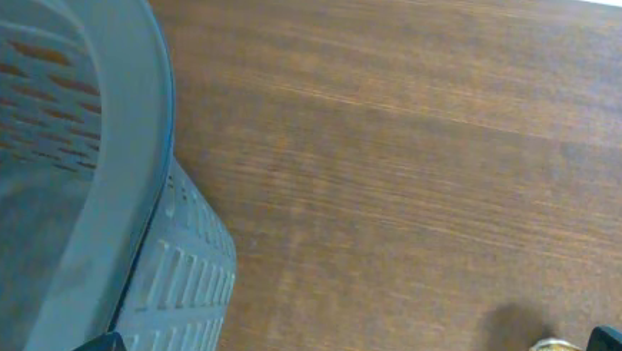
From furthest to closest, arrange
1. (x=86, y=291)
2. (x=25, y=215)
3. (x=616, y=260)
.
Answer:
1. (x=25, y=215)
2. (x=616, y=260)
3. (x=86, y=291)

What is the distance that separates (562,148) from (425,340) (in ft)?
0.684

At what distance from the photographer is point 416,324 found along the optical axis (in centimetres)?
36.7

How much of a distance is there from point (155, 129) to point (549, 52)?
1.338 ft

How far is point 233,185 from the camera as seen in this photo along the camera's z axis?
420 millimetres

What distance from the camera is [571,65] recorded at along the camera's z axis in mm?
416

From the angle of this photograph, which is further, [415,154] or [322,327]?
[415,154]

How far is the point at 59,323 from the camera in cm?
12.3

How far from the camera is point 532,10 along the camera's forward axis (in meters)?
0.437

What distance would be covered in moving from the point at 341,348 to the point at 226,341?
0.093 metres

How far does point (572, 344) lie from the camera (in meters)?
0.347

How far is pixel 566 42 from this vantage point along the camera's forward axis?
0.423m

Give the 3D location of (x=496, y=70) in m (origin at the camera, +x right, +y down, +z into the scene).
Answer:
(0.175, -0.098, 0.423)

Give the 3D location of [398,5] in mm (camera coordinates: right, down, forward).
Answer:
(86, -167, 455)

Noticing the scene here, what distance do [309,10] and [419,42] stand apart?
112 mm

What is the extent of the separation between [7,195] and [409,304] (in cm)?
34.7

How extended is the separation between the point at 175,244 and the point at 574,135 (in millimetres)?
354

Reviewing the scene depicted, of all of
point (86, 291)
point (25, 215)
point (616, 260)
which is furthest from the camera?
point (25, 215)

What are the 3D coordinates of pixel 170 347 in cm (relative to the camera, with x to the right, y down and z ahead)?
(-7.2, 8.9, 24.6)

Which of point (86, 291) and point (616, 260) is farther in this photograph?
point (616, 260)

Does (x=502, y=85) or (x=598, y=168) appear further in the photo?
(x=502, y=85)

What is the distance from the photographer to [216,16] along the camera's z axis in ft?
1.553

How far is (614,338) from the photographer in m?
0.081
